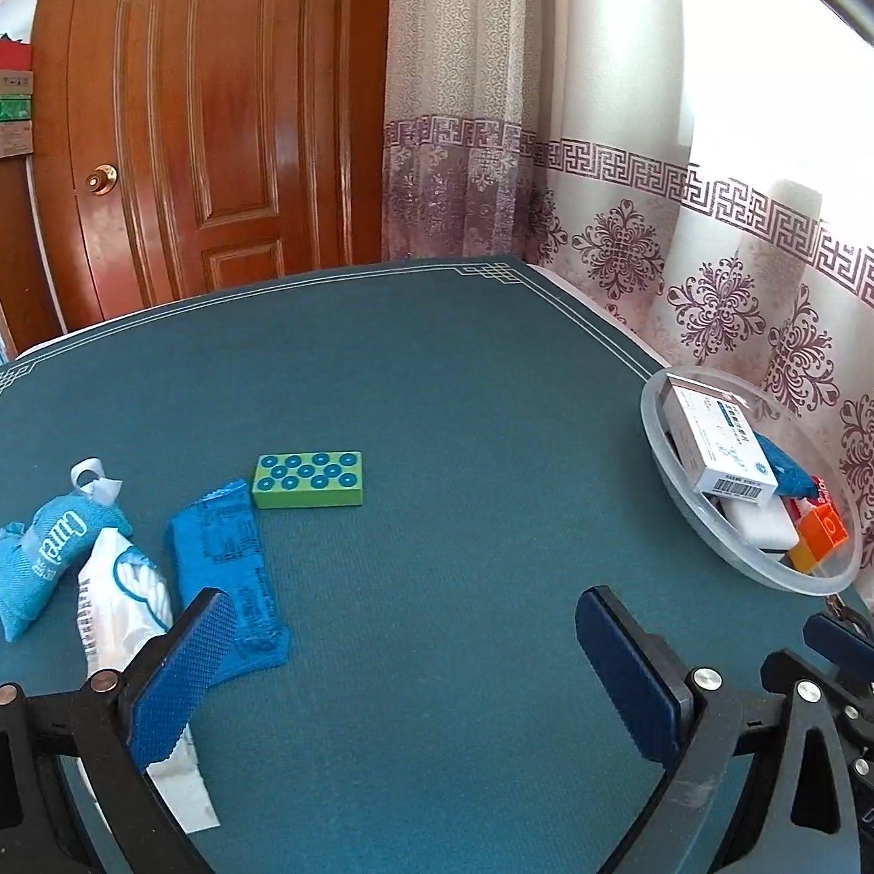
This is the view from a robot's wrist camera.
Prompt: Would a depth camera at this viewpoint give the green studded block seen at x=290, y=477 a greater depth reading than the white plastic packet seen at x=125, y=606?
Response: Yes

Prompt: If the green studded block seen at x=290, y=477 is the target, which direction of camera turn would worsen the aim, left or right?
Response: Right

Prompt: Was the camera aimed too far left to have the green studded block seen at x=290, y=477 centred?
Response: No

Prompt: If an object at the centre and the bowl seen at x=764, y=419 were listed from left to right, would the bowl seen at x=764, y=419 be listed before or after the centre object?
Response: After

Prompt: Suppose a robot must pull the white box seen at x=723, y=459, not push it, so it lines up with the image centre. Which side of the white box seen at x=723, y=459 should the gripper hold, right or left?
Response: Left

